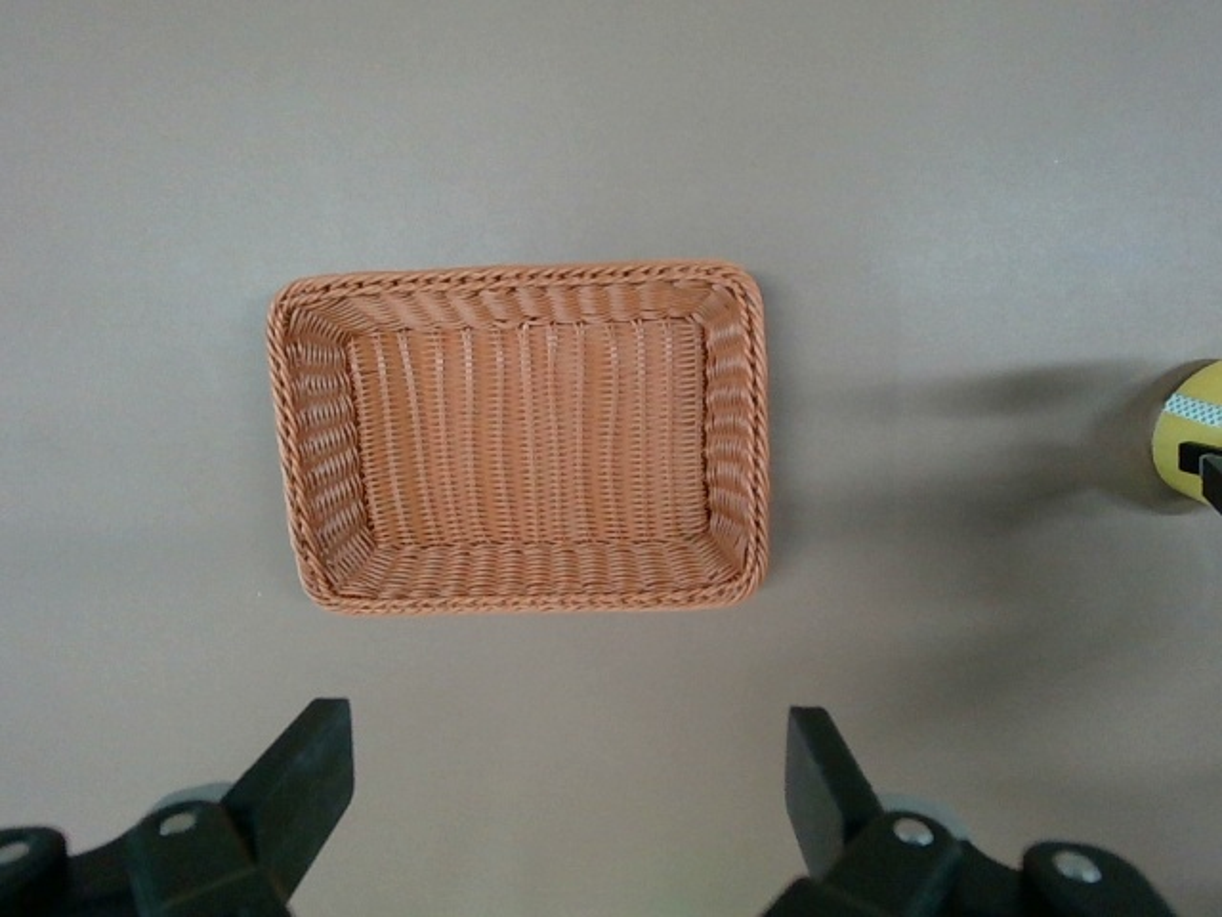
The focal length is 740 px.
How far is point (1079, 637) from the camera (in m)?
0.600
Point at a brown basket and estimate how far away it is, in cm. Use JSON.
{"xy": [510, 438], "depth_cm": 58.2}
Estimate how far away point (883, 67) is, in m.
0.534
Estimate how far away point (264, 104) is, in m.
0.547
